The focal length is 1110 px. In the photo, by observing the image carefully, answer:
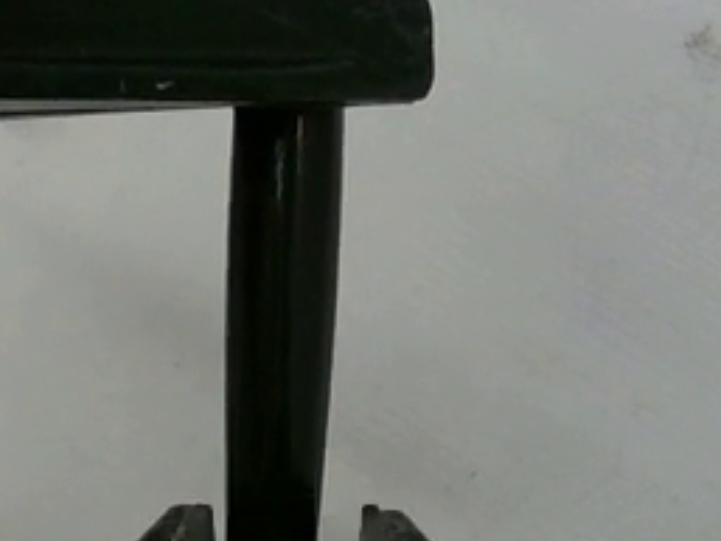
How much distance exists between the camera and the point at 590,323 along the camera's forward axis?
349 mm

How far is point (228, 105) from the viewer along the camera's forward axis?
0.125 meters

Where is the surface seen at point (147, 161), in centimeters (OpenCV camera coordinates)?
(-7.9, -4.0, 40.8)

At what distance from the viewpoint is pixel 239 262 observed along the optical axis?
138 millimetres

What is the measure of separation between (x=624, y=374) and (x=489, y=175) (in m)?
0.084

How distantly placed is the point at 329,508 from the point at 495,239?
0.104 m

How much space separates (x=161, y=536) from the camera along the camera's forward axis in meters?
0.128

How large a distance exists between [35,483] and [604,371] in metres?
0.185

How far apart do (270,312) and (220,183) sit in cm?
26.8

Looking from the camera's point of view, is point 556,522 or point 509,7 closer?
point 556,522

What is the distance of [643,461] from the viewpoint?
0.325m

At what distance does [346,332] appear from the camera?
361 millimetres

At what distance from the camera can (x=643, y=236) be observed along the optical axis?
36.1 centimetres

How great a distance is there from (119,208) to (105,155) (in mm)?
25

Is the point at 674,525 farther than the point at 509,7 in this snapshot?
No

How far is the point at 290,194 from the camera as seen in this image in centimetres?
13.6

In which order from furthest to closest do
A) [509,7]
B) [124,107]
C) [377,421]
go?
[509,7] > [377,421] > [124,107]

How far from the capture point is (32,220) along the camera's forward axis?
1.330ft

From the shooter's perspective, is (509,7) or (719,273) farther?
(509,7)

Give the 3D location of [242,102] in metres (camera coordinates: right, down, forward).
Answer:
(-0.013, -0.019, 0.127)

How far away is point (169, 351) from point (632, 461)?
0.501 ft

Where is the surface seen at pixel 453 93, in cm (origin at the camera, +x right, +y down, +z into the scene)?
(3.2, -6.1, 40.0)

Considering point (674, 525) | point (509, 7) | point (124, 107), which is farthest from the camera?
point (509, 7)
